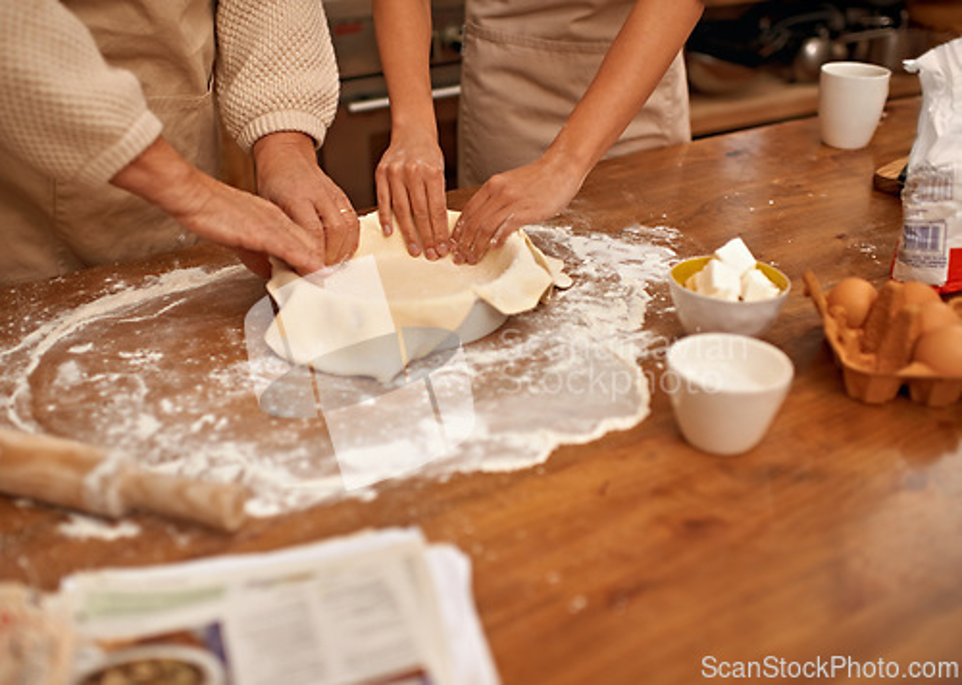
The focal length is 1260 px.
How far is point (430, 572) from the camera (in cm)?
92.8
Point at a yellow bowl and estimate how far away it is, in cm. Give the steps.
Position in the image: (724, 310)
Opposite edges: (672, 297), (780, 308)
Size in pixels = sqrt((780 - 672)**2 + (308 - 297)**2) = 109 px
Real size ~ 10.0 cm
Distance from the camera = focal length * real size / size in pixels = 1260 * 10.0 / 109 = 115.6 cm
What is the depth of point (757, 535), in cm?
98.2
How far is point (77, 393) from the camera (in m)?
1.159
